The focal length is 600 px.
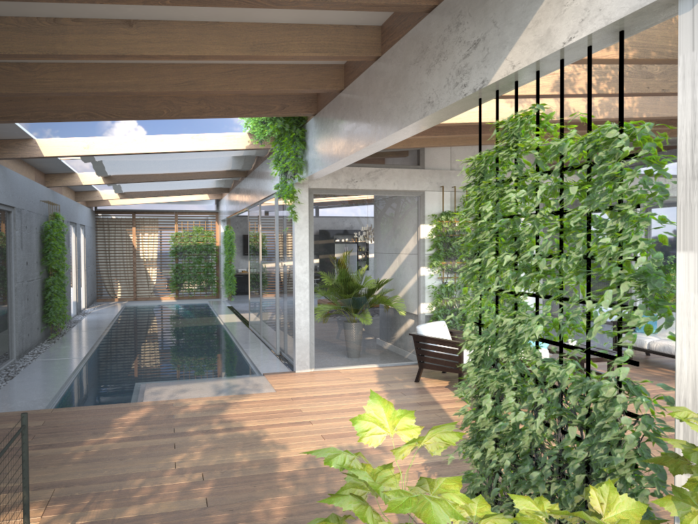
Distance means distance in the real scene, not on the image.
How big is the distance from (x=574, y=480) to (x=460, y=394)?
102cm

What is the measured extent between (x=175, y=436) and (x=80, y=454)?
0.85m

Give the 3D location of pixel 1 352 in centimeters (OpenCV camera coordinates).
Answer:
(-523, 136, 911)

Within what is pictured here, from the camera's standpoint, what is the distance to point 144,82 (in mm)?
5643

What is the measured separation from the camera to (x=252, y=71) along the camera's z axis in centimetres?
593

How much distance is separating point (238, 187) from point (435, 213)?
7469 millimetres

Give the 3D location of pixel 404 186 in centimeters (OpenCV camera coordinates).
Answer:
(84, -113, 910)

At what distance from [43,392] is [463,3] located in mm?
6833

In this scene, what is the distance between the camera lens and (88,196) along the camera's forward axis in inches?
662

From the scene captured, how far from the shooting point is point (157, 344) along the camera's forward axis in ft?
38.7

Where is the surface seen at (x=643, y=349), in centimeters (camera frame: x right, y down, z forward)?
(443, 132, 909)

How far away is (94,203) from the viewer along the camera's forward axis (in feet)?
62.7

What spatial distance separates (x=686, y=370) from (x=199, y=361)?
28.7ft

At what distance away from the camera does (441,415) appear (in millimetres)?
6445

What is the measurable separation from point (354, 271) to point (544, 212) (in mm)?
6099

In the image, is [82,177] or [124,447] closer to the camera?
[124,447]

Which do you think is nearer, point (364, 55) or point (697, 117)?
point (697, 117)

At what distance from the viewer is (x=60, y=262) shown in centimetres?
1250

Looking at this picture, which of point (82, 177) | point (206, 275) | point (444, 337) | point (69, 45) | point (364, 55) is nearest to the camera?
point (69, 45)

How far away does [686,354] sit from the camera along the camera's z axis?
7.14ft

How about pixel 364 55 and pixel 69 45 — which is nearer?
pixel 69 45

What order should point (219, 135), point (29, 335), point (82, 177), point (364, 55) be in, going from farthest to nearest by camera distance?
point (82, 177) > point (29, 335) > point (219, 135) > point (364, 55)

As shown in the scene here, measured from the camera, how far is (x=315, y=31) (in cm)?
495
